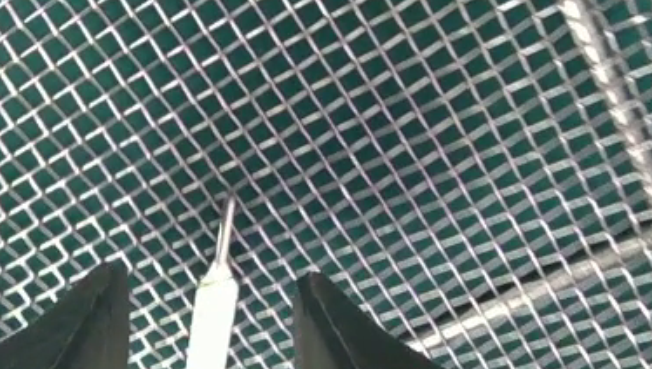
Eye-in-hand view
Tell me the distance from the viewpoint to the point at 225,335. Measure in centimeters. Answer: 17.1 centimeters
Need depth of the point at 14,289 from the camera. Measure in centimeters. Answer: 16.5 centimeters
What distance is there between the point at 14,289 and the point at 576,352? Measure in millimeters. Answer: 131 millimeters
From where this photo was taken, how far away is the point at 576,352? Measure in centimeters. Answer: 18.3 centimeters
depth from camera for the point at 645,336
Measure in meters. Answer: 0.182 meters
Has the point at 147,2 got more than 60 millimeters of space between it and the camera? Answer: yes
